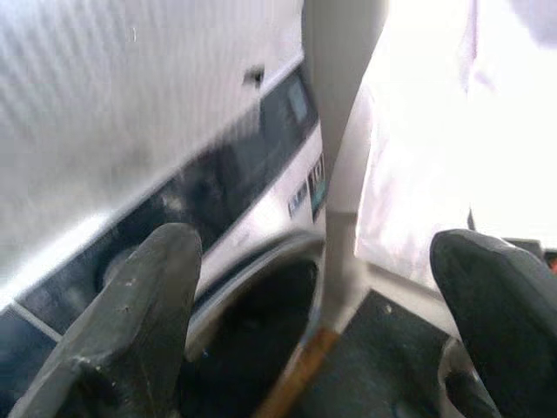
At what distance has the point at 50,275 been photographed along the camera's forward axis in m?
0.24

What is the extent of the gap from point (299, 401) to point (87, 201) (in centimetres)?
68.9

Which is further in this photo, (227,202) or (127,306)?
(227,202)

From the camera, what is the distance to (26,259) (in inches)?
8.85

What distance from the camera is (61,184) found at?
214mm

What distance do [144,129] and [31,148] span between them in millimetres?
71

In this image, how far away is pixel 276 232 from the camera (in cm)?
45.8

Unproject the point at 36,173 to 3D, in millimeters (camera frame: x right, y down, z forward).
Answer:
(-136, -19, 196)

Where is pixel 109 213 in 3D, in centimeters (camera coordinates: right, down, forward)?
(-12.5, 0.4, 25.7)

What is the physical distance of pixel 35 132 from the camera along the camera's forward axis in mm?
182

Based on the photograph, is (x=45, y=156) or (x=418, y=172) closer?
(x=45, y=156)

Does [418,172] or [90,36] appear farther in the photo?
[418,172]

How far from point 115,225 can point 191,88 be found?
116 mm

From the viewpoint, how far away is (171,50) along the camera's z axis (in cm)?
22.2

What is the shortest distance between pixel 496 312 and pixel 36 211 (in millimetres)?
237

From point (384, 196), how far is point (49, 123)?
43.5 cm

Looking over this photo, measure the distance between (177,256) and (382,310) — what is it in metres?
0.84

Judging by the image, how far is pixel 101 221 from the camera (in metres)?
0.25

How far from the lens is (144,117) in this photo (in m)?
0.23

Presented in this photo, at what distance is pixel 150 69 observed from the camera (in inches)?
8.52

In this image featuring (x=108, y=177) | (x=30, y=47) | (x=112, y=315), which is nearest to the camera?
(x=112, y=315)

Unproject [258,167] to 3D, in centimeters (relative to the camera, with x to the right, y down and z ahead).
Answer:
(-2.4, -4.5, 39.1)

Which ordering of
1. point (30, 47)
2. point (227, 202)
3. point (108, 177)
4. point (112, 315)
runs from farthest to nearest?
point (227, 202), point (108, 177), point (30, 47), point (112, 315)
